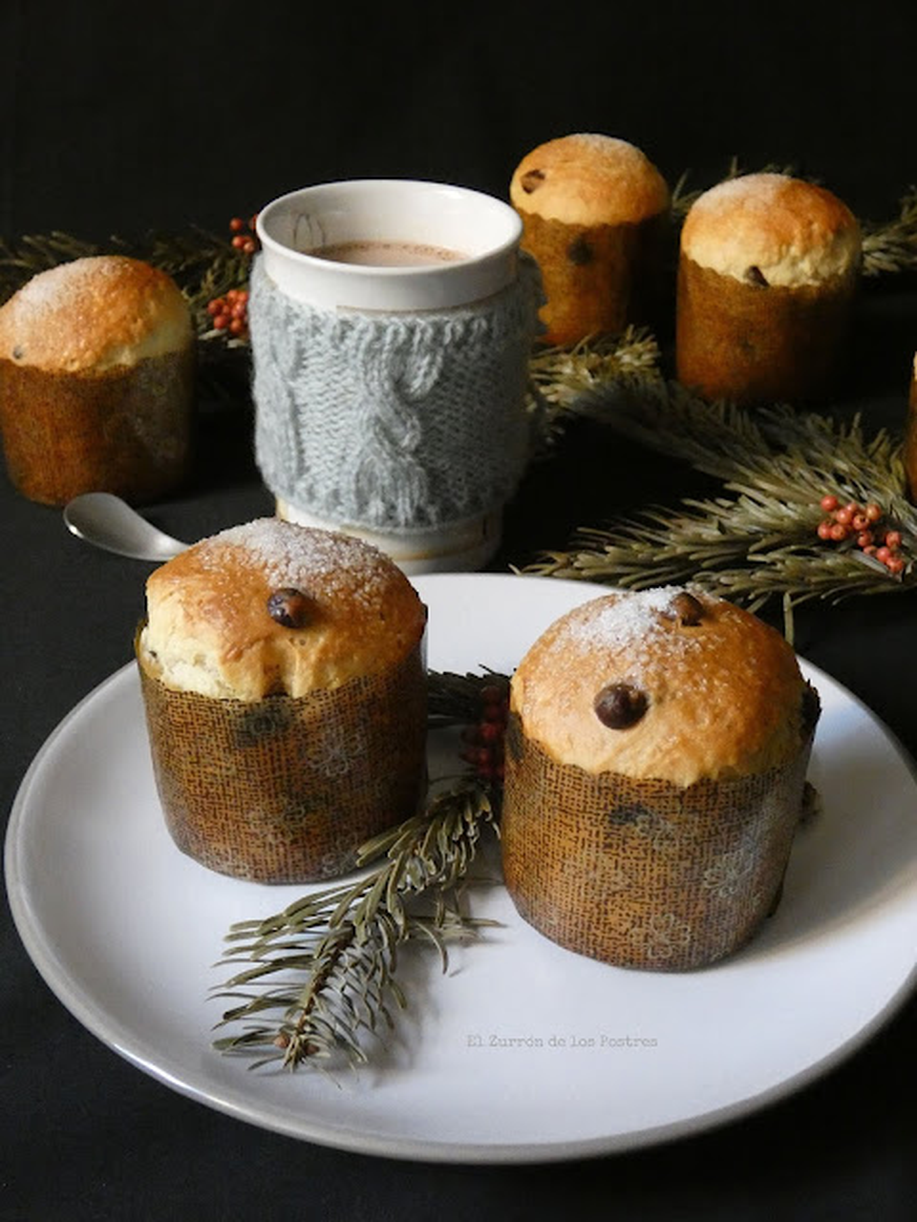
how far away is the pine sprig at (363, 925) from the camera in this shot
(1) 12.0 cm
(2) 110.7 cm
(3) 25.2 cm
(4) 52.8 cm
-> (4)
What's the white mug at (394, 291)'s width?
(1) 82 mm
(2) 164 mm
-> (1)
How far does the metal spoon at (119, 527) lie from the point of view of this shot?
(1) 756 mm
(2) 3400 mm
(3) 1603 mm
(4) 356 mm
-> (1)
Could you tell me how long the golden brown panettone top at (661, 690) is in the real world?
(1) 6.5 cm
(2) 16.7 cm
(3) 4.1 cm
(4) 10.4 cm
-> (1)
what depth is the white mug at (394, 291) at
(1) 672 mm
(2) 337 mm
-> (1)
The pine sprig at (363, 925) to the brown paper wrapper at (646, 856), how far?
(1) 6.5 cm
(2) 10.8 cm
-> (1)
